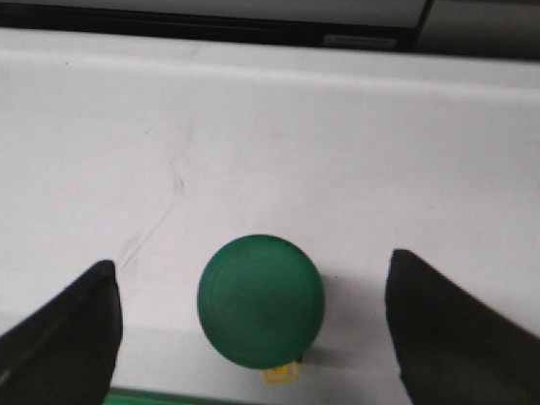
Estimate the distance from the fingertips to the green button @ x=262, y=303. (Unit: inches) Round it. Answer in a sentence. The green button @ x=262, y=303 sits 1 in from the gripper's fingertips.
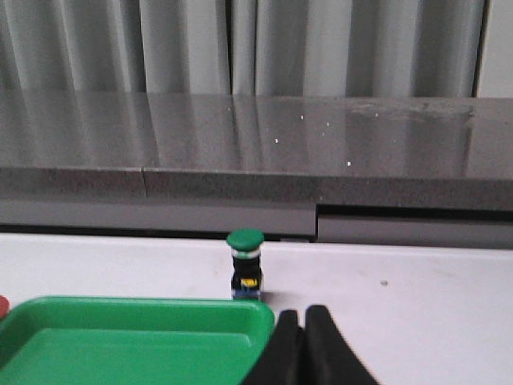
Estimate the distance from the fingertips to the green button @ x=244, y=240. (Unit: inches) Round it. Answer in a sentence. The green button @ x=244, y=240 sits 14 in from the gripper's fingertips.
